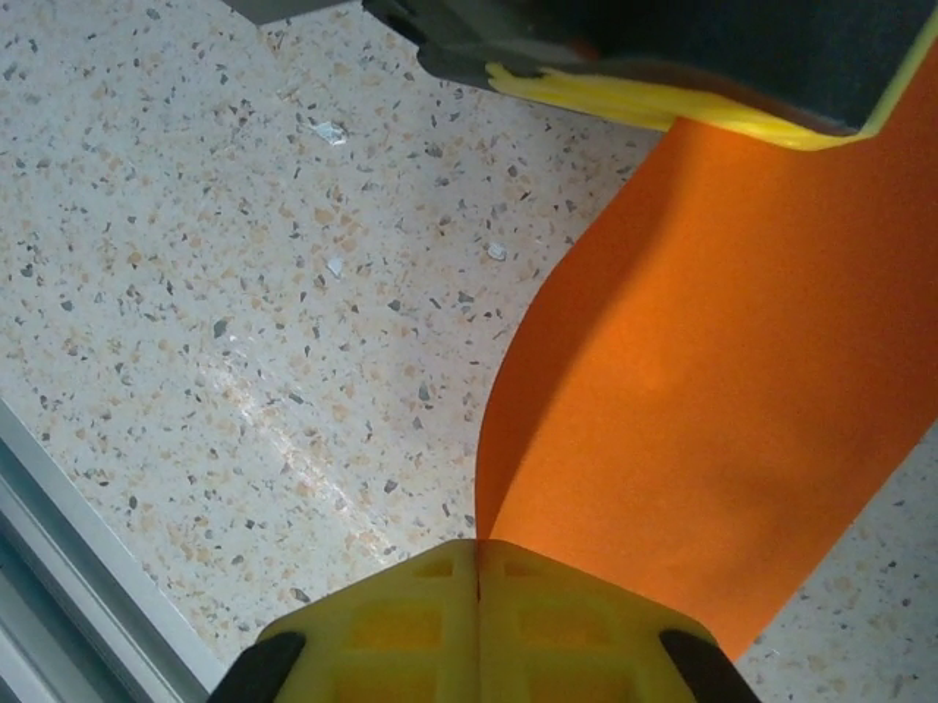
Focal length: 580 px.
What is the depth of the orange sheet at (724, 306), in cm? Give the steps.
Real size: about 8.4 cm
Opposite edges: (606, 210), (904, 454)
Size in the image = sqrt((904 - 606)^2 + (454 - 210)^2) = 385 px
Depth = focal length * real size / size in the image = 580 * 8.4 / 385 = 12.7 cm
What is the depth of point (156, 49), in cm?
15.7
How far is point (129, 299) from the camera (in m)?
0.16
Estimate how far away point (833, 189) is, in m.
0.12
